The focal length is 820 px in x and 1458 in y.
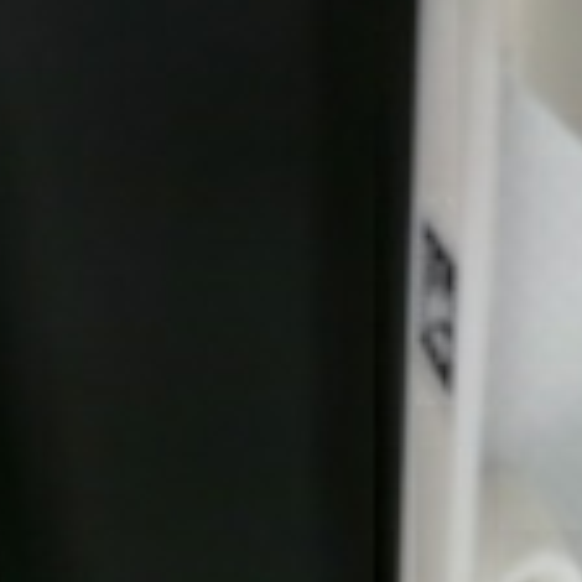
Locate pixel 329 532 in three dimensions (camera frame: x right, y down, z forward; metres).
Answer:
(0.011, 0.040, 0.239)

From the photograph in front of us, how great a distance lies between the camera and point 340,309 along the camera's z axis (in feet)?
0.737

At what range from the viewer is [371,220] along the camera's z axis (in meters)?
0.221

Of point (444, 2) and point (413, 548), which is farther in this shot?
point (413, 548)

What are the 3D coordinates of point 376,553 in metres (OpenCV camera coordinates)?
(0.025, 0.044, 0.244)

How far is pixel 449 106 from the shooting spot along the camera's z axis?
0.204 metres

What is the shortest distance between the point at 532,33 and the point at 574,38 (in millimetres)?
17

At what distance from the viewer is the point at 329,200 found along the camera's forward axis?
217mm

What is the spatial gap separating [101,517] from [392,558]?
0.086m

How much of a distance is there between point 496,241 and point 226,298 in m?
0.075

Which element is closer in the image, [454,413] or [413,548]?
[454,413]

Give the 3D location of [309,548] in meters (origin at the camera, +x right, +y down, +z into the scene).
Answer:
(0.005, 0.042, 0.239)

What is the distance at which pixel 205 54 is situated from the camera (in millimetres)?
202

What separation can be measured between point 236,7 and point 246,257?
37mm

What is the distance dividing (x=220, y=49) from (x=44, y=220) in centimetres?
5.0

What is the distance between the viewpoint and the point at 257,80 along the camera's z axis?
0.206 metres

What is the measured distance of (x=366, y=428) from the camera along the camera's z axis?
23.4 centimetres

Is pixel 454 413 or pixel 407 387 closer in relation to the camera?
pixel 454 413

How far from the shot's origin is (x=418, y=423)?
0.229 m

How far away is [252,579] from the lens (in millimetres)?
237

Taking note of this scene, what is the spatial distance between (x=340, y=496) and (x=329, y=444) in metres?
0.010
